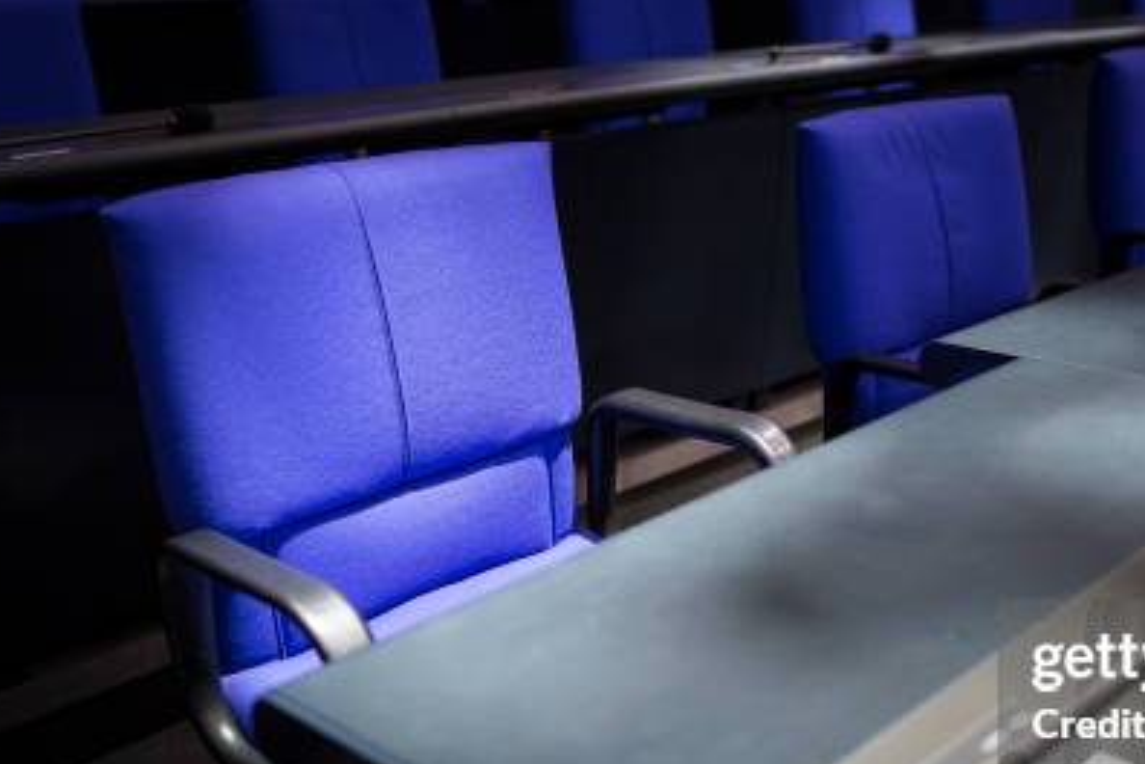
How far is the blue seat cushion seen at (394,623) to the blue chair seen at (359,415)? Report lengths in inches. 9.4 inches
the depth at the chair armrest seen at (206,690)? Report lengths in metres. 2.158 metres
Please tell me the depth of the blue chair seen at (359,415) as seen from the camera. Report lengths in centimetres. 225.5 centimetres
